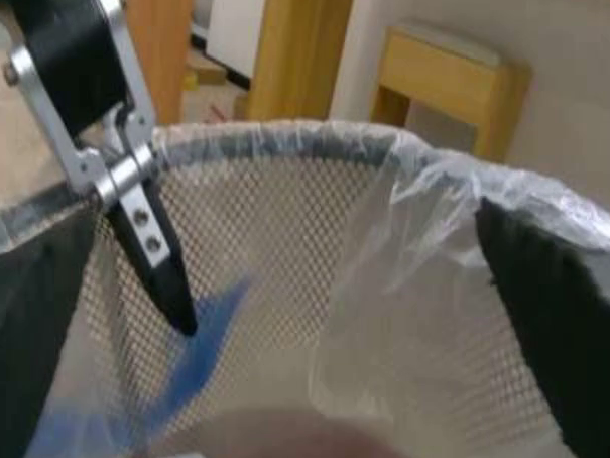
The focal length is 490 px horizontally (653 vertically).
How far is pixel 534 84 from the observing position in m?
1.389

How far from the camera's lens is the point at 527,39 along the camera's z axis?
139.5cm

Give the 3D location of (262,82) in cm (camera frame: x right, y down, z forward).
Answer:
(-13.3, -33.8, 150.9)

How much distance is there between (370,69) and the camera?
1.731m

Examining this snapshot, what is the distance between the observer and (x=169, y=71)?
1515 millimetres

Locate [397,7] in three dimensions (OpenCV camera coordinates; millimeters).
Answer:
(297, -542, 1649)

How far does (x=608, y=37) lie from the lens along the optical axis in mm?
1270

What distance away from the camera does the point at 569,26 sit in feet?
4.338

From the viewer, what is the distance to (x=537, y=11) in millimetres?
1372

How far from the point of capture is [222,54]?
242.1 centimetres

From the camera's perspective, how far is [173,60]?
1.514 metres
